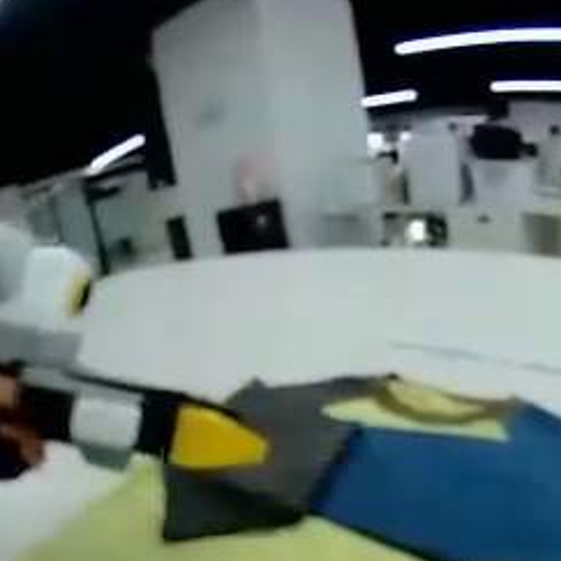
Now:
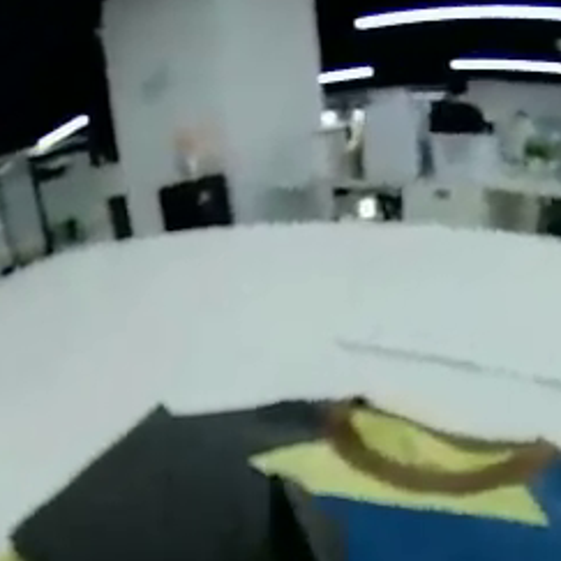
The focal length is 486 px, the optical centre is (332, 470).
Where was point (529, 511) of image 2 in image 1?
[497, 434]
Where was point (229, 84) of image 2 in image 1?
[280, 113]
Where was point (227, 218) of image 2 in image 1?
[282, 241]
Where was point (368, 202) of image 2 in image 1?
[417, 225]
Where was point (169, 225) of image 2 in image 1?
[228, 247]
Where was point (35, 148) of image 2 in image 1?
[90, 168]
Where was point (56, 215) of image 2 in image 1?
[111, 235]
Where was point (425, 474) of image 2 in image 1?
[434, 415]
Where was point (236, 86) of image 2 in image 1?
[287, 115]
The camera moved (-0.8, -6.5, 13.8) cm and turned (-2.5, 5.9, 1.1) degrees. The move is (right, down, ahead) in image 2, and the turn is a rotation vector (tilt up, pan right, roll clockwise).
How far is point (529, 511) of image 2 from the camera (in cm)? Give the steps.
Same point in image 1: (497, 434)
Lens distortion: too large to triangulate
Depth by eye ≈ 22.5 cm
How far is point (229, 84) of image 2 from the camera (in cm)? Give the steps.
Same point in image 1: (280, 113)
Lens distortion: too large to triangulate
Depth by eye ≈ 196.5 cm
